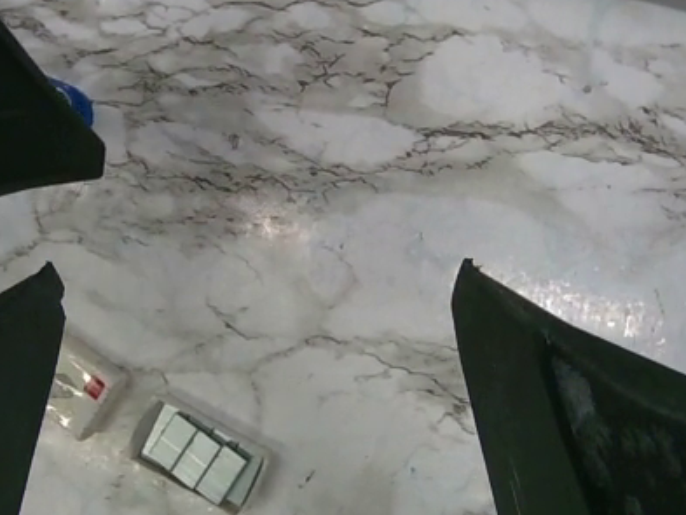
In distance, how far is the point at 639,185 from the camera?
311mm

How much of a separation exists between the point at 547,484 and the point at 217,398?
0.23 meters

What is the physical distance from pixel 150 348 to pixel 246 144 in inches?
4.18

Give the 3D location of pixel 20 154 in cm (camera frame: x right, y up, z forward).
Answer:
(-9.4, 3.0, 19.1)

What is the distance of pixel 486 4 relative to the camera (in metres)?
0.32

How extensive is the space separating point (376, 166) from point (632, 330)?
131 millimetres

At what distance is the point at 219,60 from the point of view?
32.9 centimetres

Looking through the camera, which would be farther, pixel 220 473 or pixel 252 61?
pixel 252 61

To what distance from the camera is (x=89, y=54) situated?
0.33 meters

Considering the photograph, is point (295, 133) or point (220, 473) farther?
point (295, 133)

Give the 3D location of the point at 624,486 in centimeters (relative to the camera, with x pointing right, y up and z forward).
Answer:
(3.1, -2.5, 8.2)

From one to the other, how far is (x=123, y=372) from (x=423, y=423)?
13.7cm

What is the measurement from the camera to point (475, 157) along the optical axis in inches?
12.45

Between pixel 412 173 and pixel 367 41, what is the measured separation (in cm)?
6.9

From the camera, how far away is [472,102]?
31.9cm

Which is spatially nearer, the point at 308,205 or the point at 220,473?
the point at 220,473

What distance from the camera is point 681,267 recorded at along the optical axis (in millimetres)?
306

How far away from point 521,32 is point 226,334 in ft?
0.65

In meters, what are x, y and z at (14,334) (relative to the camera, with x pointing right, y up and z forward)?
(-0.059, -0.014, 0.121)

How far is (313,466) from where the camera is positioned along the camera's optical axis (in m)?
0.31

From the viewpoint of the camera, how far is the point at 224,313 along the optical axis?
1.038 ft
